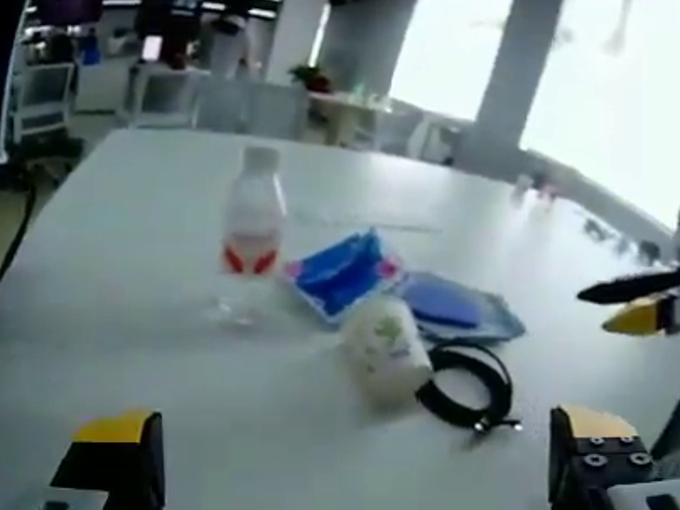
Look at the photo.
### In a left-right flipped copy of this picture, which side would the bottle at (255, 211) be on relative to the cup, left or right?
right

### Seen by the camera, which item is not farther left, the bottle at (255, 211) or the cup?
the cup

